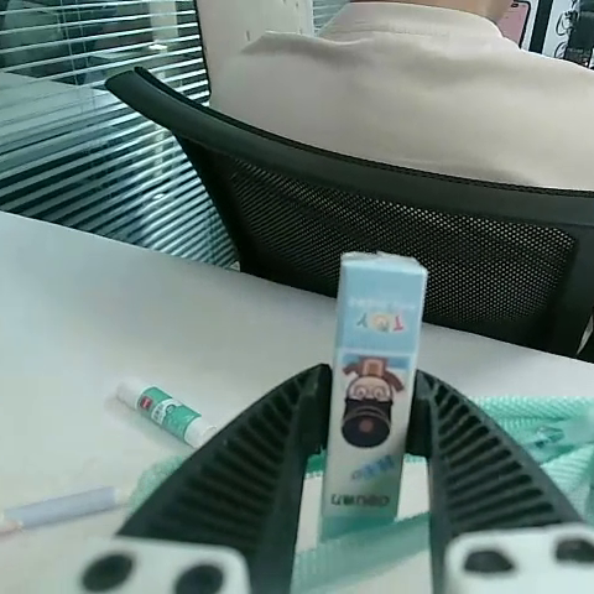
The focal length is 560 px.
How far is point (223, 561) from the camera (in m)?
0.075
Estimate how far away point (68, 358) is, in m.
0.430
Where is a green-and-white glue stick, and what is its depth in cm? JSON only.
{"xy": [163, 411], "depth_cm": 37.5}
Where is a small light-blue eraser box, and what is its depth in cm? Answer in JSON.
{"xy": [374, 384], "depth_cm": 12.6}
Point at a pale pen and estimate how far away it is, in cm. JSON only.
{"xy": [51, 507], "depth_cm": 31.7}
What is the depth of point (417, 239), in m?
0.444
